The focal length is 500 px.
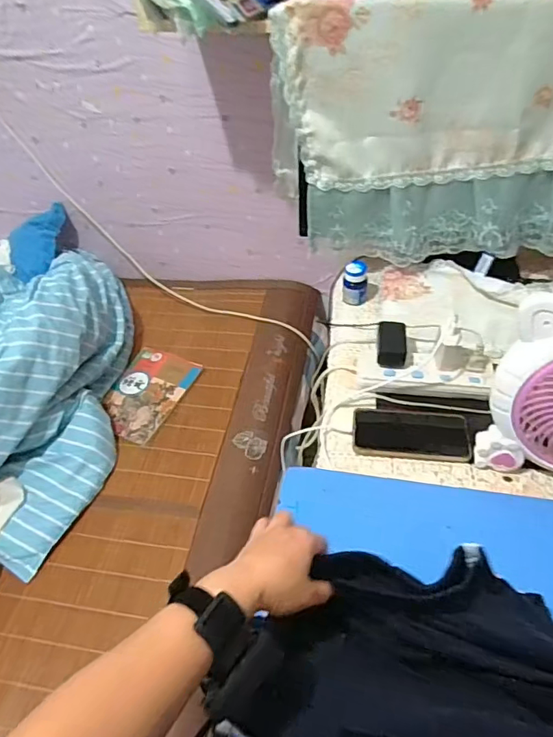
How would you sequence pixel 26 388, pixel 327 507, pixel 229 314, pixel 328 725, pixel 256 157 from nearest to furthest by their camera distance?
pixel 328 725 < pixel 327 507 < pixel 26 388 < pixel 256 157 < pixel 229 314

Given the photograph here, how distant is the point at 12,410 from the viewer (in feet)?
3.186

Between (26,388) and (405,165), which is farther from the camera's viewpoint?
(26,388)

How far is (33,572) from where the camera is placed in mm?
931

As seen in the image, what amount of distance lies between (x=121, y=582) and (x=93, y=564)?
6.9 cm

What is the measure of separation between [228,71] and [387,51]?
1.635ft

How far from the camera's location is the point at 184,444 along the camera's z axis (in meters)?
1.100

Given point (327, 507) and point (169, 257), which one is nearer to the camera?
point (327, 507)

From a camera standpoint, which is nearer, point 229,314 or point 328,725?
point 328,725

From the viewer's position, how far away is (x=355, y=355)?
82.5 cm

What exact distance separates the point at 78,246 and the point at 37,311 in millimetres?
478

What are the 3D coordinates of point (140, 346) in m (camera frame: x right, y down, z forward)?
(-0.352, -0.056, 1.297)

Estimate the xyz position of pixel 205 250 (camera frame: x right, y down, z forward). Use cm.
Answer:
(-20.7, -34.3, 146.0)

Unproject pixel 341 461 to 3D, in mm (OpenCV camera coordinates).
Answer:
(90, 130, 702)

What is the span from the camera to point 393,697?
45.7 centimetres

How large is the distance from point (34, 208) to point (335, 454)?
115.4 cm

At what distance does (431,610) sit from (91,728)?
12.39 inches

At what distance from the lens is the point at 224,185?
4.214 ft

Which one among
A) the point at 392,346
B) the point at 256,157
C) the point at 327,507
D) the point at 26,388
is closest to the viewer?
the point at 327,507

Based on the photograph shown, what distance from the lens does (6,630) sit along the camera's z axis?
868 millimetres

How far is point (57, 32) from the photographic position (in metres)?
1.066

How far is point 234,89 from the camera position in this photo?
1.098 metres

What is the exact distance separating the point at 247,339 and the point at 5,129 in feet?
2.529
